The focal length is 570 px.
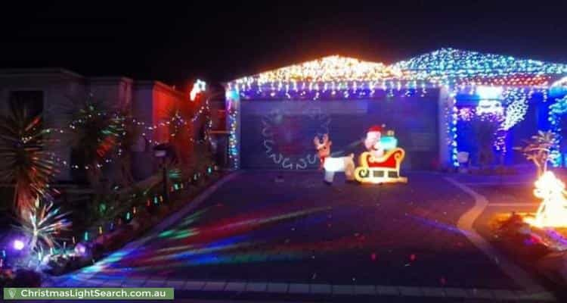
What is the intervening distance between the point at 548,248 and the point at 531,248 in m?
0.19

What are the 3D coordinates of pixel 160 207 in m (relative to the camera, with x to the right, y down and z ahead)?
(-2.26, 1.04, 10.53)

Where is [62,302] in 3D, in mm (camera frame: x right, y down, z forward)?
(-2216, 1511, 5738)

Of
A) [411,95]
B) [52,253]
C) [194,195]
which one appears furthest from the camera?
[411,95]

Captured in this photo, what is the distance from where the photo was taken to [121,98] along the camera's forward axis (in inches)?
616

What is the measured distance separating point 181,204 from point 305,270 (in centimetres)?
530

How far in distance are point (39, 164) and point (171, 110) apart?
8.83 metres

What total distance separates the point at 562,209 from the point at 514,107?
9.63 metres

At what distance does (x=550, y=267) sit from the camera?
250 inches

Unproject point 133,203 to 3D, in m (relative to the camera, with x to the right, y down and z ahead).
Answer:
(-2.56, 0.88, 9.76)

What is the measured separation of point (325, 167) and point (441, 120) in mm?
5661

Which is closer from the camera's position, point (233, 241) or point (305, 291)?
point (305, 291)

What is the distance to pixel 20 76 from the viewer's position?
14.9m

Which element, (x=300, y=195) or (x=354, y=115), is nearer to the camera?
(x=300, y=195)

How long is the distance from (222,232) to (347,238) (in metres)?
1.96

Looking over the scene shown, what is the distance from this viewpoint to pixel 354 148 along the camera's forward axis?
18.8 metres

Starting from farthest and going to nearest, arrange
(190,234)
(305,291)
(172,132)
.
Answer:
(172,132)
(190,234)
(305,291)

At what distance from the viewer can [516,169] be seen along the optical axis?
56.1ft

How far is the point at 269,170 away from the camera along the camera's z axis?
18.5m

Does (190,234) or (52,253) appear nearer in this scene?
(52,253)

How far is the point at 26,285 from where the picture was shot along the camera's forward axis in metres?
6.03

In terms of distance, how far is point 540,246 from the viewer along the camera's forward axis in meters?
7.12

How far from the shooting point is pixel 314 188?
45.2 ft
